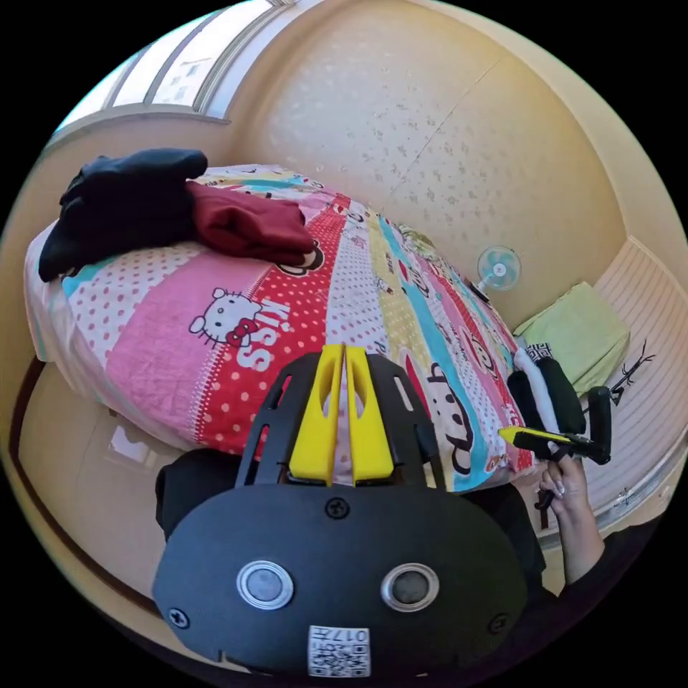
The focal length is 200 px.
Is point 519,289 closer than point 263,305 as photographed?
No

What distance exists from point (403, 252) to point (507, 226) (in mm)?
1287

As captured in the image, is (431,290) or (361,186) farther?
(361,186)

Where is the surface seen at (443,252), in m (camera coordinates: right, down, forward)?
(0.840, -0.862, 1.544)

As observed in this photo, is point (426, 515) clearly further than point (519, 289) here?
No

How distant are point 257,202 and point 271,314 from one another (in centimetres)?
34.2

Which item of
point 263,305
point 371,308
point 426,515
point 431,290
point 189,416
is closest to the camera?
point 426,515

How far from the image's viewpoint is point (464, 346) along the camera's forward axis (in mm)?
604

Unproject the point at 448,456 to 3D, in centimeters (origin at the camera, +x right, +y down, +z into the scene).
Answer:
(15.2, 16.0, 25.9)

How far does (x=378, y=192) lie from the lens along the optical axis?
51.73 inches

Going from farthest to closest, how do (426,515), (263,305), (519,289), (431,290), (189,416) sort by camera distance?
(519,289), (431,290), (263,305), (189,416), (426,515)

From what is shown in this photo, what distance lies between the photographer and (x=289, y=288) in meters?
0.32

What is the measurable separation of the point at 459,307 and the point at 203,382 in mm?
992

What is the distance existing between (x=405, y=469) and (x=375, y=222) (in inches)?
53.53

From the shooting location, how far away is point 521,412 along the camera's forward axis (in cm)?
55.0

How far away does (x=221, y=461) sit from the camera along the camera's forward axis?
0.593 feet

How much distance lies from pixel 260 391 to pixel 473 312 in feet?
3.59

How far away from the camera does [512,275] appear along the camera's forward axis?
1.26m

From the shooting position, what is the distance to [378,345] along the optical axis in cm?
33.0

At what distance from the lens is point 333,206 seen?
0.91m

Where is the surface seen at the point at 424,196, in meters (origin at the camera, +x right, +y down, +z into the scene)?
(0.610, -1.233, 1.275)

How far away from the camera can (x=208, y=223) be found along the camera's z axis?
0.761ft

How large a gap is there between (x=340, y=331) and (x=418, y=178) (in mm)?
1688
